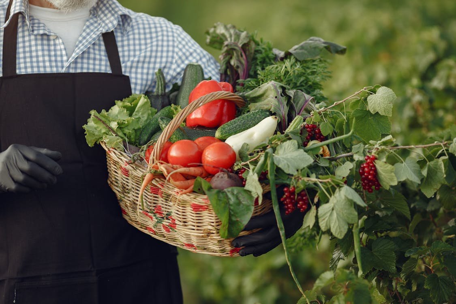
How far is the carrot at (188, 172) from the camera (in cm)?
193.6
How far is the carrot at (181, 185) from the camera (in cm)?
191.2
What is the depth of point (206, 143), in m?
2.02
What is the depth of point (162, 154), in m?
2.02
